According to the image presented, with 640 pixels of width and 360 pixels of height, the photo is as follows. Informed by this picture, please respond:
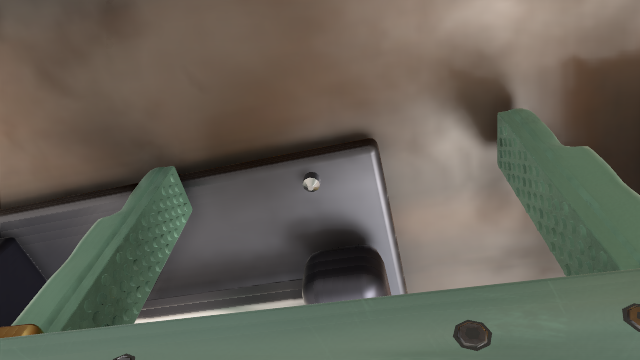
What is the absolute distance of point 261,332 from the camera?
0.064 meters

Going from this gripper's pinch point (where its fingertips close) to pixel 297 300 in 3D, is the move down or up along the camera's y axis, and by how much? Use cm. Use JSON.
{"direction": "down", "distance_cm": 4.9}

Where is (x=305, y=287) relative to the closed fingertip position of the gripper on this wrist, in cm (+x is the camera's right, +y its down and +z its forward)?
(-0.9, 4.2, -0.3)

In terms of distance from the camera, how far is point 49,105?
0.158 meters

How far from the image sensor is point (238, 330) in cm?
6.5

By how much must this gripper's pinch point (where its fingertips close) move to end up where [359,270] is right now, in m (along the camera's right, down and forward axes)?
(0.009, 0.036, -0.006)

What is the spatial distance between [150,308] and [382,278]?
0.093 meters

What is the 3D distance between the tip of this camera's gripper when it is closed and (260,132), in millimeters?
29

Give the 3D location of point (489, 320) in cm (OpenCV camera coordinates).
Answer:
(2.3, 1.9, 5.8)

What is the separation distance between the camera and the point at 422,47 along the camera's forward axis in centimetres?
13.9

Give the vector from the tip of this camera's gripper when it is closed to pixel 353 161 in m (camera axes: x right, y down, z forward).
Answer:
(0.007, -0.001, -0.002)

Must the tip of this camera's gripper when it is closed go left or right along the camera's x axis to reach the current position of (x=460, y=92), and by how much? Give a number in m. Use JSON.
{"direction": "right", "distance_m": 0.043}

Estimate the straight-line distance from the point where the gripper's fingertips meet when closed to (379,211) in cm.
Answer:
2.6

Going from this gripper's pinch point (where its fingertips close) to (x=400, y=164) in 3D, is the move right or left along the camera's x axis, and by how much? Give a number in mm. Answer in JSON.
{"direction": "right", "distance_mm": 26}

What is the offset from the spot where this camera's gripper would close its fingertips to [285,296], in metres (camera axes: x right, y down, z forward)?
(-0.017, 0.048, 0.006)

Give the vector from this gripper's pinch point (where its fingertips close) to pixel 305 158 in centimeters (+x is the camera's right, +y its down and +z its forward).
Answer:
(-0.9, -0.2, 0.0)

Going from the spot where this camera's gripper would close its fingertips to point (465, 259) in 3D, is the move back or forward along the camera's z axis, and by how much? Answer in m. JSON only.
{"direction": "forward", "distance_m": 0.030}

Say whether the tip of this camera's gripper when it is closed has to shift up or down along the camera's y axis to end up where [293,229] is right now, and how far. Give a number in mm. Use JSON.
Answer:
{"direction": "down", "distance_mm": 24}

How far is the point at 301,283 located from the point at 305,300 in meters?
0.013
